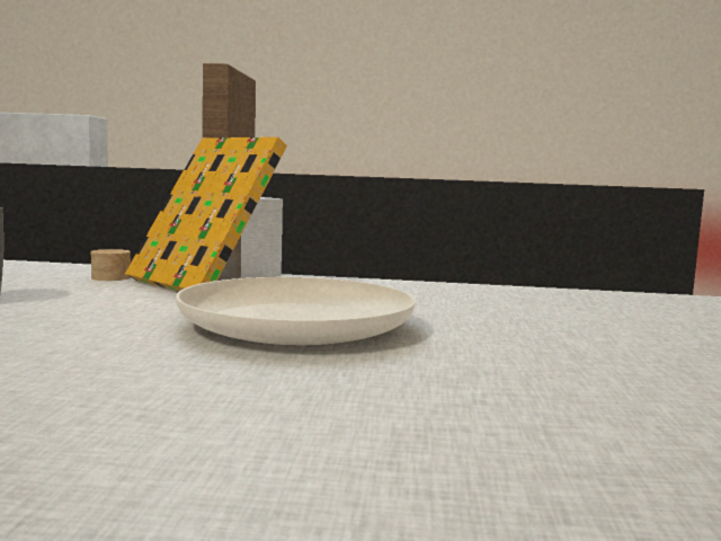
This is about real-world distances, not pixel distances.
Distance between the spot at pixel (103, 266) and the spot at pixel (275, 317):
0.253m
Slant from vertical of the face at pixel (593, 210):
0 deg
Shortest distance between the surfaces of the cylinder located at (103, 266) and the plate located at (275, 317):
0.176m
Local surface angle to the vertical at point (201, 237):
33 deg
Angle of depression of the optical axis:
8 deg
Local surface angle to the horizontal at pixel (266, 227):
90 deg
